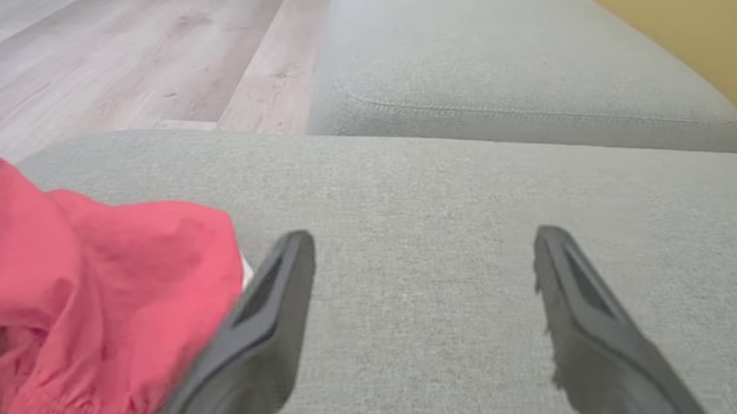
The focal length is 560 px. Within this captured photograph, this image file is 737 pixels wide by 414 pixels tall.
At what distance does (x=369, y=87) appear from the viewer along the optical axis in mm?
662

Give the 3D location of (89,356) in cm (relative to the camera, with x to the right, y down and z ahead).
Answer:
(-10.4, 5.6, 21.9)

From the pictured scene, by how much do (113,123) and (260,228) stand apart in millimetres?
1081

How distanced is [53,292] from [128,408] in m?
0.053

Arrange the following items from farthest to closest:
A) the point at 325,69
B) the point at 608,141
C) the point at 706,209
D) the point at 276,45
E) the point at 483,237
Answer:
the point at 276,45, the point at 325,69, the point at 608,141, the point at 706,209, the point at 483,237

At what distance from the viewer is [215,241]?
0.293 meters

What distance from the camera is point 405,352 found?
0.265 metres

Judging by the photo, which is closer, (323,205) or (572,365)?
(572,365)

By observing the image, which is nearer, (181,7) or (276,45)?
(276,45)

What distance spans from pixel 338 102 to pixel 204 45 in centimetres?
125.5

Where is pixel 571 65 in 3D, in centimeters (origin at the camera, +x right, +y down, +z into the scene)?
(26.4, -18.6, 70.4)

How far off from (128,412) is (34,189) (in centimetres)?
11.9

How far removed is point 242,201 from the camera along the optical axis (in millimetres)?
377

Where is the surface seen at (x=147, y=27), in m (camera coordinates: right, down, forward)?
(-0.725, -0.592, 1.890)

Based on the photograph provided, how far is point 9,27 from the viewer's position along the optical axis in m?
1.809

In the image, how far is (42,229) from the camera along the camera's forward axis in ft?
0.814

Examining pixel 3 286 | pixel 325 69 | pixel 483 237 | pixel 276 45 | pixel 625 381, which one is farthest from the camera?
pixel 276 45

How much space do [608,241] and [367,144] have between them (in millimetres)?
216

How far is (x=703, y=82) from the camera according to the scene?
750 mm

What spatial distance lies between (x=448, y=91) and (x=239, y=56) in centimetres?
122.0

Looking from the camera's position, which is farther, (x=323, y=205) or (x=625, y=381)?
(x=323, y=205)

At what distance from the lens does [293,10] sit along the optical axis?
7.227 feet

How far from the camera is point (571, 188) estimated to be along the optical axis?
402 millimetres
